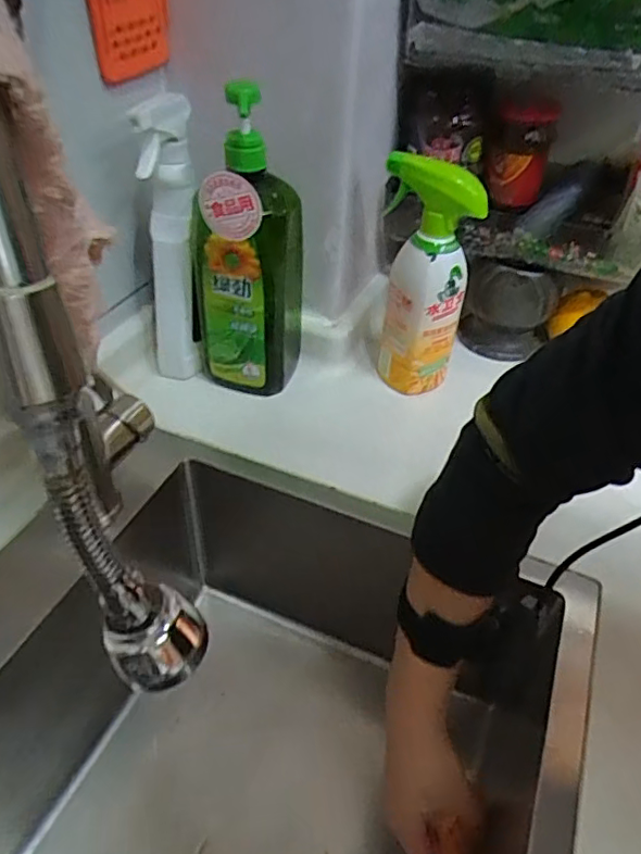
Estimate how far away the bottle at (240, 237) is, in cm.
58.0
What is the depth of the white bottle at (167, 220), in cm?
60.2
